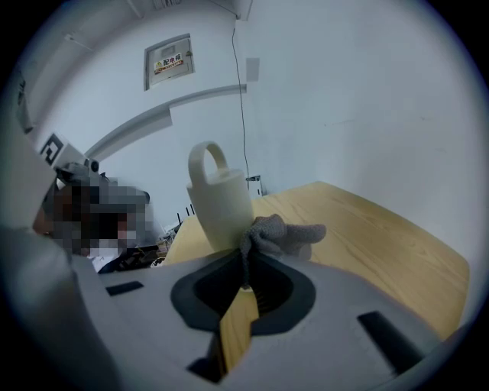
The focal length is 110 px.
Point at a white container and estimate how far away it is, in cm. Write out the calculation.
Pixel: (219, 197)
Opposite edges: (192, 204), (246, 186)
Size in the image = sqrt((246 - 192)^2 + (204 - 186)^2) = 57 px
Real size: about 5.2 cm
Distance from the camera = focal length * real size / size in the image = 110 * 5.2 / 57 = 10.0 cm
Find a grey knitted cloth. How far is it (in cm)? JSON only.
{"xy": [269, 234], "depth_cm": 8.5}
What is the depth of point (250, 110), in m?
0.856
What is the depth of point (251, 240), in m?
0.084
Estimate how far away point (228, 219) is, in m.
0.099
